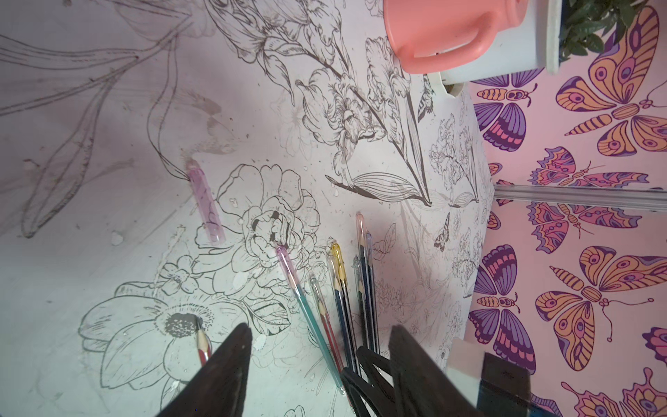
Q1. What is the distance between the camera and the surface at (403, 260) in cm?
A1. It's roughly 36.3 centimeters from the lens.

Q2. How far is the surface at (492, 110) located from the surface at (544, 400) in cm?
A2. 67.0 centimeters

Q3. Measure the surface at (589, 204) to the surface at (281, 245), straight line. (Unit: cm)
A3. 92.0 centimeters

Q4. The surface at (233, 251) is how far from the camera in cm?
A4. 17.2 centimeters or so.

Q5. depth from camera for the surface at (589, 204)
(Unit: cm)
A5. The camera is 66.3 centimeters from the surface at (589, 204).

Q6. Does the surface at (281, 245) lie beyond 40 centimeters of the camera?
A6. nope

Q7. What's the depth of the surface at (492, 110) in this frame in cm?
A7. Maybe 56.7 centimeters.

